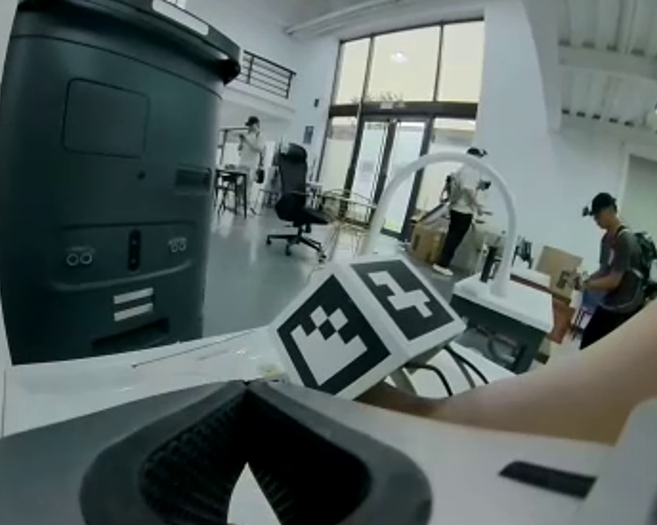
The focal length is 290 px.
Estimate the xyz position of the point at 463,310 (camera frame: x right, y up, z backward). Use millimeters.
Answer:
(540, -189, -1170)

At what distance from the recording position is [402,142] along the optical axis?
4986 mm

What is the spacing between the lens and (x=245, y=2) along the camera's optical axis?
4.099 metres

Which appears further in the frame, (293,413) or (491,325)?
(491,325)

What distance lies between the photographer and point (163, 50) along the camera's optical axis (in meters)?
0.392

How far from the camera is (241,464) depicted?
0.099 m

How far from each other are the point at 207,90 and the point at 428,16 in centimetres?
555.8

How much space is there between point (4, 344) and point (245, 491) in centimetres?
30.2

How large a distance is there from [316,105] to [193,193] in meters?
5.976

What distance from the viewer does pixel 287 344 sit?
16.7cm

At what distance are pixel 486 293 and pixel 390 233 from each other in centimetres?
407.1

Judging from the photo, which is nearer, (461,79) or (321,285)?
(321,285)

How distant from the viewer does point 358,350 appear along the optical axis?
143 millimetres

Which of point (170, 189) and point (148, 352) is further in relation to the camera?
point (170, 189)

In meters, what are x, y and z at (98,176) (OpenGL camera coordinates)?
(-0.377, 0.146, -0.365)

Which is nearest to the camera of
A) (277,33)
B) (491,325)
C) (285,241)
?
(491,325)

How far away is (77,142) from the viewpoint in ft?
1.030

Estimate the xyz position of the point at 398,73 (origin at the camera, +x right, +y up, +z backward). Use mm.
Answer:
(1432, 3333, -4768)

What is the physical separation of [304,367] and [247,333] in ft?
0.924

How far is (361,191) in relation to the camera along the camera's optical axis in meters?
5.487

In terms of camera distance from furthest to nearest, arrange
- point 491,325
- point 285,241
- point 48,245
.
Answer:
point 285,241 → point 491,325 → point 48,245

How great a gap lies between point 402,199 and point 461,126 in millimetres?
1520

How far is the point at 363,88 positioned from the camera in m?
5.195
